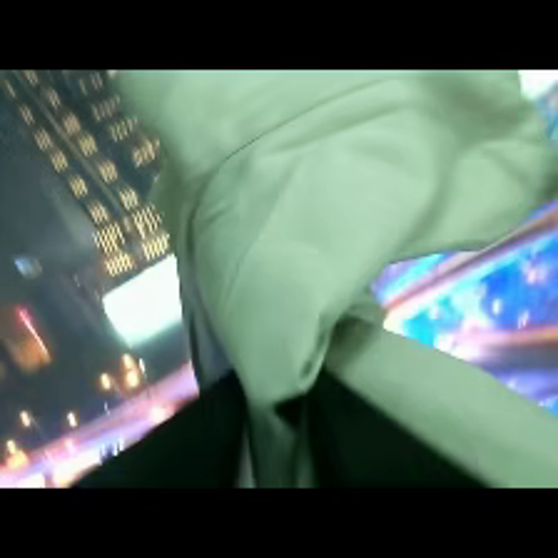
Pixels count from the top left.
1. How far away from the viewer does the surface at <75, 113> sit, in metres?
0.541
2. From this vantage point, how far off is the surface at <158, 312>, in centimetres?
48.7
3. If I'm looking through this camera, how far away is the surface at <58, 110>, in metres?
0.541
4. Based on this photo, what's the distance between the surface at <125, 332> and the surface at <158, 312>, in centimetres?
3.0
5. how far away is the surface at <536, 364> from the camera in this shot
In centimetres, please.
50.0
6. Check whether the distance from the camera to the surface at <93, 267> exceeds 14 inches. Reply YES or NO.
YES.
